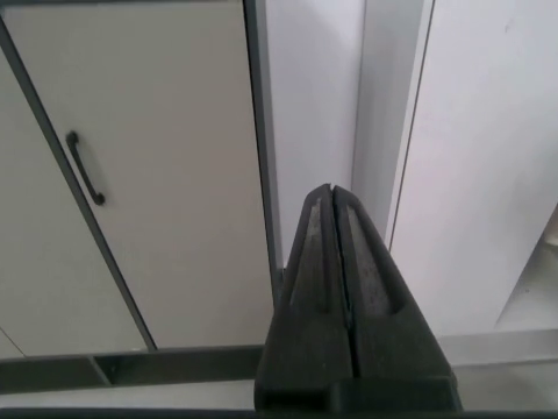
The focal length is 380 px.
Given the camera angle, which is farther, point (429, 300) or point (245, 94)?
point (429, 300)

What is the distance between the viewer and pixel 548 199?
0.571 metres

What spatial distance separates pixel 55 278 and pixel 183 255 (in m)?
0.212

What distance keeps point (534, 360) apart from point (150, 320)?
2.827 feet

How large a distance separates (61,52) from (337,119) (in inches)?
19.89

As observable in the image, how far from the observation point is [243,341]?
75.8 cm

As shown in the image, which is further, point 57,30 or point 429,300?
point 429,300

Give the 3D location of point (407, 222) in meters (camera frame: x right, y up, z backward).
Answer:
(0.204, -0.022, -0.590)

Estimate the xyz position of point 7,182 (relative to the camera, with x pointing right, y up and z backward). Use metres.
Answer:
(-0.355, 0.036, -0.513)

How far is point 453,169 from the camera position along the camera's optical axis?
1.741ft

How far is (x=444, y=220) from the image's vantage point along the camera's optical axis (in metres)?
0.589

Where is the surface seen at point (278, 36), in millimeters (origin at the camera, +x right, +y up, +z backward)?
(0, 309, -681)

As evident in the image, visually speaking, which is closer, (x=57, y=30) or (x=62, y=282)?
(x=57, y=30)

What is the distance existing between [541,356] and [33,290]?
104.8 centimetres

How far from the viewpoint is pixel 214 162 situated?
0.510 m

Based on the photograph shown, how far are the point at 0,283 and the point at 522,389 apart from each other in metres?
1.045

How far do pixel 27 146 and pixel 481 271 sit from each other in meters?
0.729

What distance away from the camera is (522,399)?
0.787m

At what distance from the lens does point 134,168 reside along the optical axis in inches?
20.06

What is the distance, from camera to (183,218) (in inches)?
22.24

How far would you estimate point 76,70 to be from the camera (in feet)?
1.419
